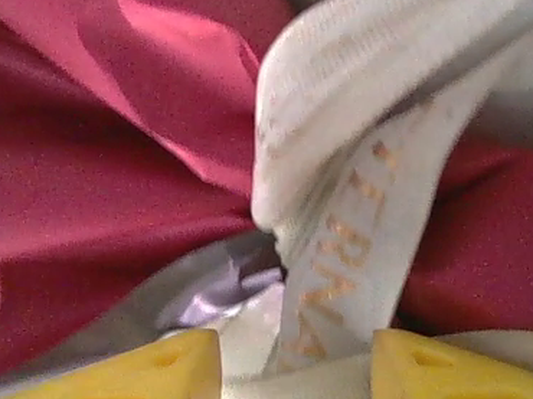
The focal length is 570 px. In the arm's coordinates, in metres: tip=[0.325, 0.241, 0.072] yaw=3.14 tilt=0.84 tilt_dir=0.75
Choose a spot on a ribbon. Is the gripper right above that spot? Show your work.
Ribbon: at (336, 268)
Where the gripper would land: (329, 314)
Error right in the picture: about -0.003 m
Error up in the picture: about 0.003 m
Picture right, in the arm's axes = (cos(yaw), sin(yaw)) = (cos(3.14), sin(3.14)) = (-1.000, 0.002)
Picture up, in the arm's axes = (-sin(yaw), cos(yaw)) = (-0.002, -1.000)
Move = error right * picture right + error up * picture up = -0.003 * (-1.000, 0.002) + 0.003 * (-0.002, -1.000) = (0.003, -0.003) m
Goal = tip + move = (0.325, 0.241) + (0.003, -0.003) = (0.328, 0.238) m
Length of the move = sqrt(0.003^2 + (-0.003)^2) = 0.004 m
Lined up (within 0.02 m)? 0.004 < 0.02, so yes
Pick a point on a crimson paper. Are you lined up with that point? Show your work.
Crimson paper: at (5, 108)
Where the gripper would land: (329, 314)
Error right in the picture: about -0.088 m
Error up in the picture: about -0.008 m (measured parallel to the ground, though from here the point appears above the landing spot)
Picture right, in the arm's axes = (cos(yaw), sin(yaw)) = (cos(3.14), sin(3.14)) = (-1.000, 0.002)
Picture up, in the arm's axes = (-sin(yaw), cos(yaw)) = (-0.002, -1.000)
Move = error right * picture right + error up * picture up = -0.088 * (-1.000, 0.002) + (-0.008) * (-0.002, -1.000) = (0.088, 0.008) m
Goal = tip + move = (0.325, 0.241) + (0.088, 0.008) = (0.413, 0.249) m
Length of the move = sqrt(0.088^2 + 0.008^2) = 0.088 m
Lined up (within 0.02 m)? 0.088 >= 0.02, so no
